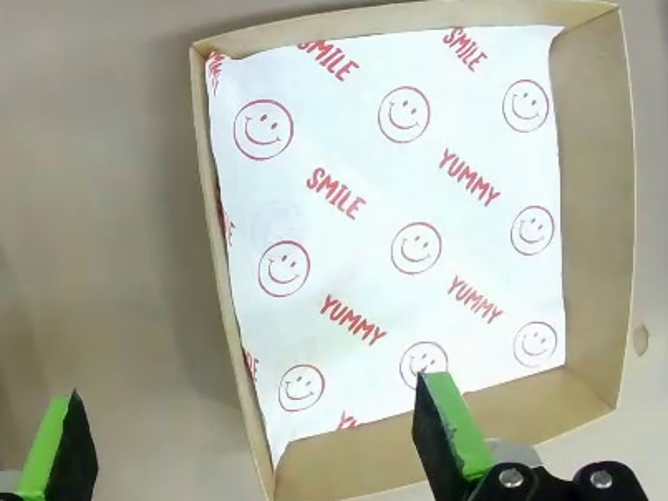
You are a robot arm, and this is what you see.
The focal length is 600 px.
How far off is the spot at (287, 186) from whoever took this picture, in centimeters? 17.9 cm
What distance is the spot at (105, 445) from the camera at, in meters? 0.196 m
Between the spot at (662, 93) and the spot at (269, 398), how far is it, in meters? 0.193 m
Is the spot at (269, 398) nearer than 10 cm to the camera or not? nope
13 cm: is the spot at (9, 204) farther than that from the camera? yep
